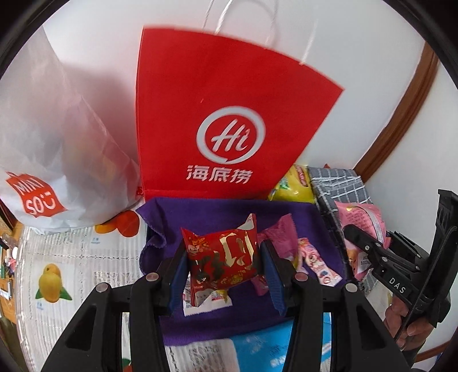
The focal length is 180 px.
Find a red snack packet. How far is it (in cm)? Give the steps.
Location: (225, 259)
Opposite edges: (190, 264), (258, 255)
Size in the image = √((258 - 190)² + (264 - 255)²) = 69 px
True size ≈ 4.2 cm
Depth = focal length × true size / size in the image = 180 × 4.2 / 69 = 11.0 cm
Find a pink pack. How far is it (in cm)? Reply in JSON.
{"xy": [365, 216], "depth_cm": 15.0}
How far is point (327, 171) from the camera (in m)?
0.409
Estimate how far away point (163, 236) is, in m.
0.231
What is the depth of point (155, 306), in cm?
6.0
